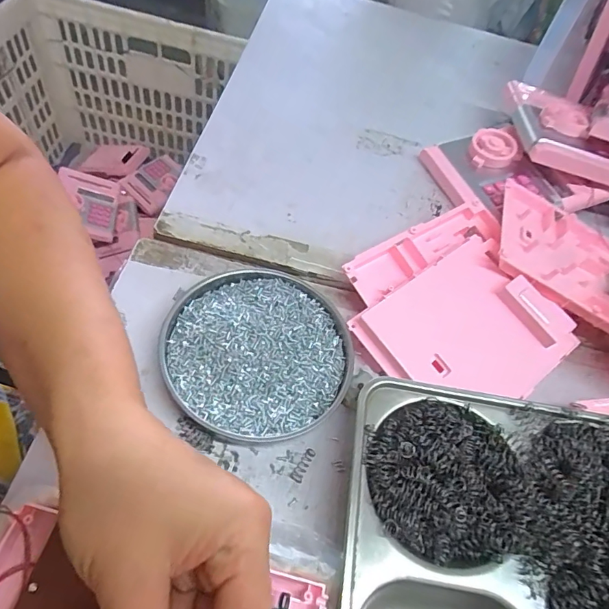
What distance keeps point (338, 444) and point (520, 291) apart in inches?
7.52

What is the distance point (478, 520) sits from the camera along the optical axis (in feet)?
0.847

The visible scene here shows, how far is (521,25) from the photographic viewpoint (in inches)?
67.99

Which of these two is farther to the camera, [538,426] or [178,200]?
[178,200]

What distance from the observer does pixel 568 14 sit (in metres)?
0.548

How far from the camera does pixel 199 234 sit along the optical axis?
0.396m

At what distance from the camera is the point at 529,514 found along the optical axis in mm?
256

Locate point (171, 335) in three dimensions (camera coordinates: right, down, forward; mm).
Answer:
(-97, 23, 336)

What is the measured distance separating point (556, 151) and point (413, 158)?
0.471ft

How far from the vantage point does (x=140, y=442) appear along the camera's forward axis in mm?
187

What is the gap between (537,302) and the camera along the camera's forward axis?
373 millimetres

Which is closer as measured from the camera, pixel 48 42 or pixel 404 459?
pixel 404 459

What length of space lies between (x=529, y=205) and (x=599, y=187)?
96 mm

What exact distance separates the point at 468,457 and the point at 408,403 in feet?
0.159

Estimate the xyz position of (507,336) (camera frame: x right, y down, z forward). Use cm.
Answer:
(16.4, 2.6, 37.4)

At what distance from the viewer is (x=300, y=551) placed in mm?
254

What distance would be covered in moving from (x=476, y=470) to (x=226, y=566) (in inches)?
6.64

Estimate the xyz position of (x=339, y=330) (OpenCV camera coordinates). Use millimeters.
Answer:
(28, 21, 360)

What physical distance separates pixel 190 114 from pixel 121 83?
0.192 meters

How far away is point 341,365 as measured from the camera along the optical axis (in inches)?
13.47

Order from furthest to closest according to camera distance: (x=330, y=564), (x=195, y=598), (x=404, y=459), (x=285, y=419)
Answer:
(x=285, y=419) > (x=404, y=459) > (x=330, y=564) > (x=195, y=598)

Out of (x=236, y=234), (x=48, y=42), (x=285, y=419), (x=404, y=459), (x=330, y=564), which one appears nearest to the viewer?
(x=330, y=564)
